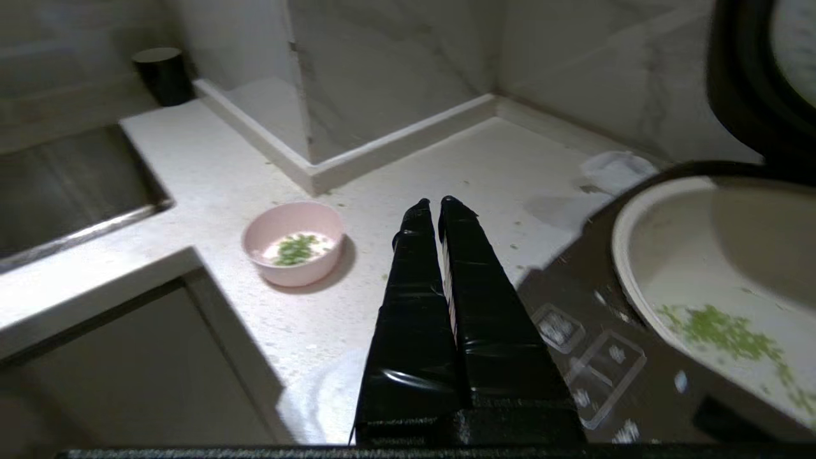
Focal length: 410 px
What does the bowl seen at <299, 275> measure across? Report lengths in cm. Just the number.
11.9
